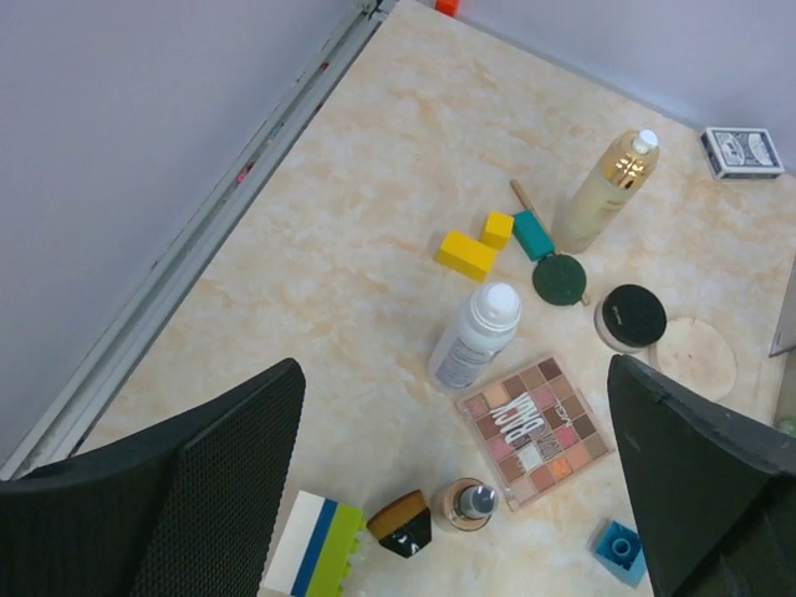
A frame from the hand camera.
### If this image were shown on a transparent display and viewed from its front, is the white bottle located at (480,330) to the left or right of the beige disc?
Left

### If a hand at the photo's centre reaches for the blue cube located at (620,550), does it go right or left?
Right

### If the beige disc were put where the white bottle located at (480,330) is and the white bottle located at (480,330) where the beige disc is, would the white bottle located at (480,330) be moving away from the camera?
Yes

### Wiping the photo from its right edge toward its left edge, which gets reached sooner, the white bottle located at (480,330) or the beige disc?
The beige disc

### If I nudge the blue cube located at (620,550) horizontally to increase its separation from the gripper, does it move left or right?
Right

